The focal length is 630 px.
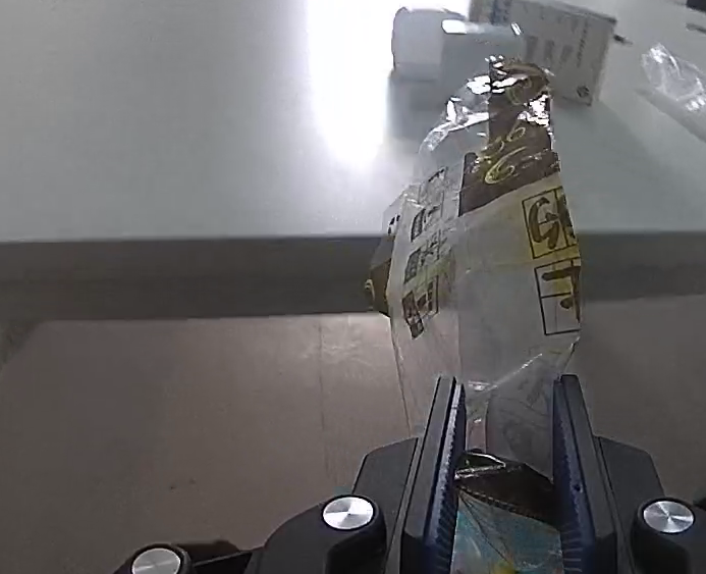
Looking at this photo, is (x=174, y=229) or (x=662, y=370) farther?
(x=662, y=370)

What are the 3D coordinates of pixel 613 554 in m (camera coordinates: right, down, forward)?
(0.033, 0.036, 0.072)

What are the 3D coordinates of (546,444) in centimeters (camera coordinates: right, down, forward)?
(3.6, 3.1, 11.5)

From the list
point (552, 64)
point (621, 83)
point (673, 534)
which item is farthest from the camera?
point (621, 83)

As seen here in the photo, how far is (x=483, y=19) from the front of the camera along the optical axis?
0.504 meters

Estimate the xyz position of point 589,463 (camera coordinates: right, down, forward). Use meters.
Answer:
(0.036, 0.028, 0.090)

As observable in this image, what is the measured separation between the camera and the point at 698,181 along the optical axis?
0.372 m

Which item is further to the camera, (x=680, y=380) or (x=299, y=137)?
(x=680, y=380)

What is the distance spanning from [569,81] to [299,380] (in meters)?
0.901

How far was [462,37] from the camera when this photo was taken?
423 mm

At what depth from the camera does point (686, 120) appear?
479 millimetres

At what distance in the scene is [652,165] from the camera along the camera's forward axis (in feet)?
1.274

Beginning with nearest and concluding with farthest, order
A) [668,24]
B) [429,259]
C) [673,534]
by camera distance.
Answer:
[673,534] < [429,259] < [668,24]

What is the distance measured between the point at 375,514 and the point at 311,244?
8.53 inches

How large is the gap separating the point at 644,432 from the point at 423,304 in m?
1.153

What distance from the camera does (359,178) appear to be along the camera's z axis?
1.133 ft

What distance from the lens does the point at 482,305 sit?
5.16 inches

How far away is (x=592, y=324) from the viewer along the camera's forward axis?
55.22 inches

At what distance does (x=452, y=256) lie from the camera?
0.450 feet

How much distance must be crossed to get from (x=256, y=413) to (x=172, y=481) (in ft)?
0.726

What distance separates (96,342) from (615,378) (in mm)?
1144

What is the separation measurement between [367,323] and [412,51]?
96.3 cm

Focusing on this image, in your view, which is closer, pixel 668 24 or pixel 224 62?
pixel 224 62
